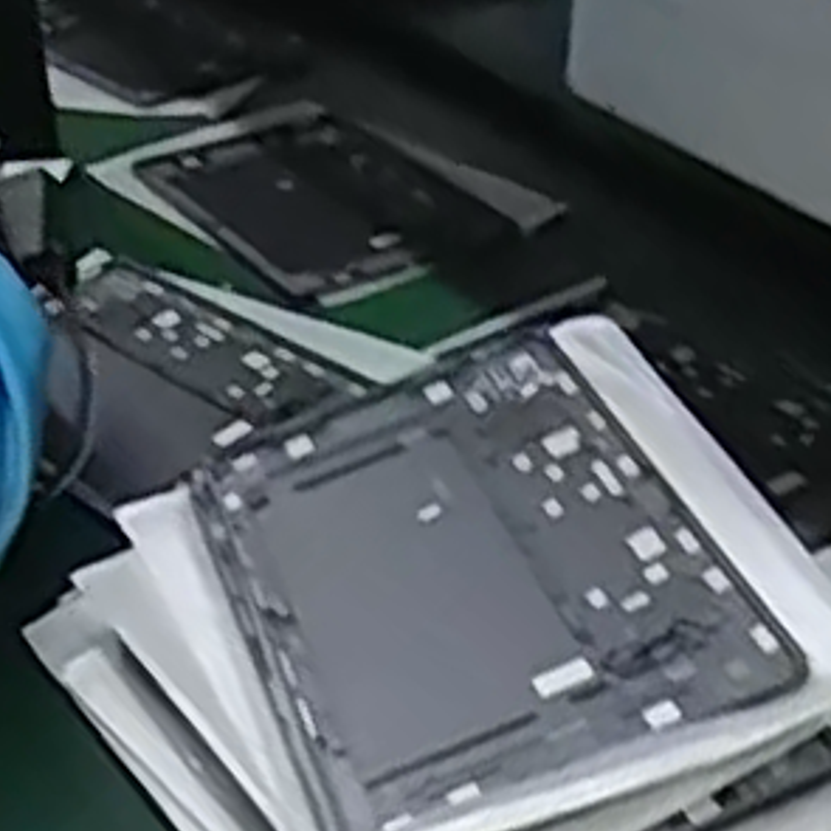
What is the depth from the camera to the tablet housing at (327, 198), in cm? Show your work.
Opposite edges: (133, 164), (523, 235)
Physical span across the line of sight: about 26.2 cm
Apparent span = sqrt((523 - 133)^2 + (235 - 164)^2) = 396 px
Focal length: about 1720 px
Distance from the camera = focal length * physical span / apparent span = 1720 * 26.2 / 396 = 113.8 cm
